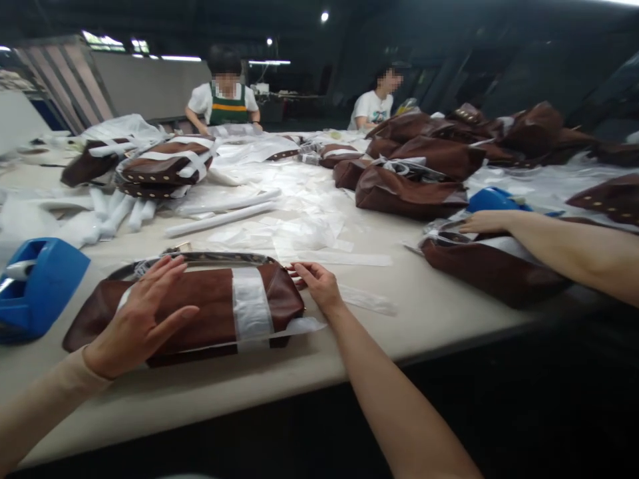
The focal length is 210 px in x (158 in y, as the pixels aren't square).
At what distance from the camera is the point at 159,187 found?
1.711 ft

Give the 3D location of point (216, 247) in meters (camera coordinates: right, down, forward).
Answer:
(-0.241, 0.027, 0.466)

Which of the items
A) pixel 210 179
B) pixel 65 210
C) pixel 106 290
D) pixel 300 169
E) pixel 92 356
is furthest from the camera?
pixel 300 169

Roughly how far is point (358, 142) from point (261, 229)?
4.063ft

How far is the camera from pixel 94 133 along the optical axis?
2.692 feet

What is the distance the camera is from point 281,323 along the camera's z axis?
0.994 feet

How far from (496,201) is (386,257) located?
20.23 inches

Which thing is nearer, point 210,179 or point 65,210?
point 65,210

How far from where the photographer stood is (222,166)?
0.92m

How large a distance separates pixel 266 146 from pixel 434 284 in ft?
3.36

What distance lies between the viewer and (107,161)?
524 mm

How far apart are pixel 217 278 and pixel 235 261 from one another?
0.392 feet

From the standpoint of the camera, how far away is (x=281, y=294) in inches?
13.64

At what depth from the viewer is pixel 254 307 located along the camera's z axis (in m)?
0.31

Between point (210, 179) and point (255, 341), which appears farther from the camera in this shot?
point (210, 179)

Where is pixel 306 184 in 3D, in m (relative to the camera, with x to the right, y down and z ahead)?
(-0.057, -0.292, 0.866)

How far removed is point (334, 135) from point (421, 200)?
4.345 ft

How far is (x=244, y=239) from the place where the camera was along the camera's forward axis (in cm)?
51.1

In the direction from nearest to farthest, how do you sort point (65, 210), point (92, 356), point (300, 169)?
point (92, 356), point (65, 210), point (300, 169)

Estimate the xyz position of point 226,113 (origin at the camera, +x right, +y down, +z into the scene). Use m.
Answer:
(-0.629, -1.157, 1.362)

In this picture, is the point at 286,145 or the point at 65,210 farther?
the point at 286,145

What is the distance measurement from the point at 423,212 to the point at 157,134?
54.17 inches

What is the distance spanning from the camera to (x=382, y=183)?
732 millimetres
